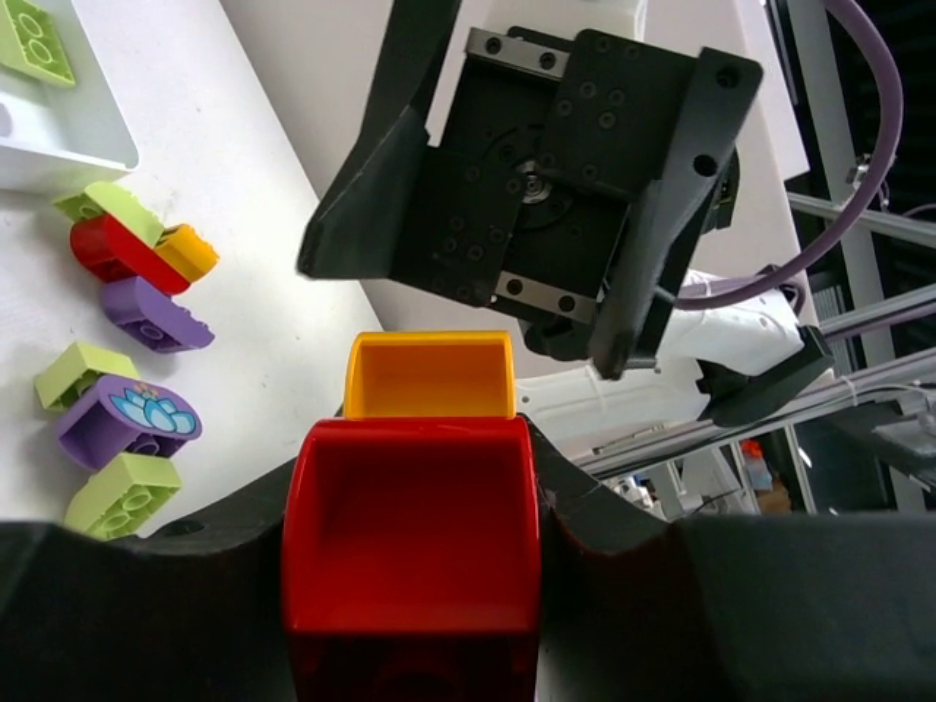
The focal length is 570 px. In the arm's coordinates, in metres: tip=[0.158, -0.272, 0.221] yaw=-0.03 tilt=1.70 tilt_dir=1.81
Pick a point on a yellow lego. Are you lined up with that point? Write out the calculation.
Yellow lego: at (429, 376)
Spot straight below the gripper: left of the picture
Offset right in the picture ≈ -0.026 m (as if seen from straight overhead; perspective puts the point's pixel right of the landing spot)
Offset up in the picture ≈ -0.017 m
Picture right, in the arm's axes = (cos(yaw), sin(yaw)) = (cos(-0.03), sin(-0.03)) = (1.000, -0.030)
Picture up, in the arm's axes = (-sin(yaw), cos(yaw)) = (0.030, 1.000)
Move = offset right · picture right + offset up · picture up = -0.026 · (1.000, -0.030) + (-0.017) · (0.030, 1.000) = (-0.027, -0.016) m
Goal = tip + move = (0.158, -0.272) + (-0.027, -0.016) = (0.131, -0.288) m
Distance to move = √((-0.027)² + (-0.016)²) = 0.031 m
Lined up (within 0.02 m)? 0.031 ≥ 0.02, so no
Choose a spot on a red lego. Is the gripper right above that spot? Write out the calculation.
Red lego: at (410, 533)
Spot straight below the gripper: left of the picture
Offset right in the picture ≈ -0.027 m (as if seen from straight overhead; perspective puts the point's pixel right of the landing spot)
Offset up in the picture ≈ -0.059 m
Picture right, in the arm's axes = (cos(yaw), sin(yaw)) = (cos(-0.03), sin(-0.03)) = (1.000, -0.030)
Picture up, in the arm's axes = (-sin(yaw), cos(yaw)) = (0.030, 1.000)
Move = offset right · picture right + offset up · picture up = -0.027 · (1.000, -0.030) + (-0.059) · (0.030, 1.000) = (-0.029, -0.058) m
Goal = tip + move = (0.158, -0.272) + (-0.029, -0.058) = (0.129, -0.330) m
Distance to move = √((-0.029)² + (-0.058)²) = 0.065 m
Lined up (within 0.02 m)? 0.065 ≥ 0.02, so no
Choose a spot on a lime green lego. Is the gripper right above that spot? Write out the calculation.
Lime green lego: at (32, 37)
Spot straight below the gripper: left of the picture
Offset right in the picture ≈ -0.171 m (as if seen from straight overhead; perspective puts the point's pixel right of the landing spot)
Offset up in the picture ≈ 0.269 m
Picture right, in the arm's axes = (cos(yaw), sin(yaw)) = (cos(-0.03), sin(-0.03)) = (1.000, -0.030)
Picture up, in the arm's axes = (-sin(yaw), cos(yaw)) = (0.030, 1.000)
Move = offset right · picture right + offset up · picture up = -0.171 · (1.000, -0.030) + 0.269 · (0.030, 1.000) = (-0.163, 0.274) m
Goal = tip + move = (0.158, -0.272) + (-0.163, 0.274) = (-0.005, 0.002) m
Distance to move = √((-0.163)² + 0.274²) = 0.319 m
Lined up (within 0.02 m)? 0.319 ≥ 0.02, so no
